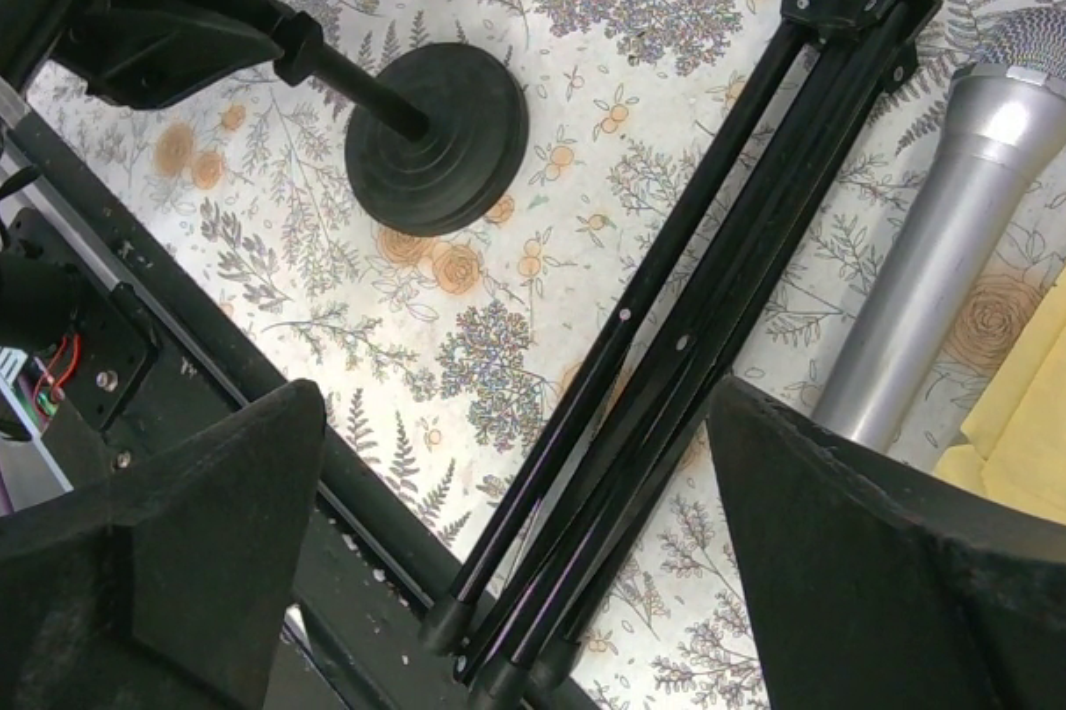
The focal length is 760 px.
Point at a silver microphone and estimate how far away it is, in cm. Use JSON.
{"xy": [1017, 95], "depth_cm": 27.6}
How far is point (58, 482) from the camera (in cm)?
51.2
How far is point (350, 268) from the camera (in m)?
0.45
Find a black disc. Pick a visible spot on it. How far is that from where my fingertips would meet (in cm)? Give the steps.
Where the fingertips would meet: pixel (515, 390), depth: about 14.9 cm
Black disc: pixel (432, 181), depth: about 41.3 cm
Forward = object depth - fingertip depth = 41.3 - 14.9 = 26.4 cm
Right of the fingertips: about -4.6 cm
Down from the fingertips: about -8.1 cm
Straight-line distance = sqrt(forward^2 + right^2 + down^2) = sqrt(26.4^2 + (-4.6)^2 + (-8.1)^2) = 28.0 cm
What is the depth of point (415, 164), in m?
0.42
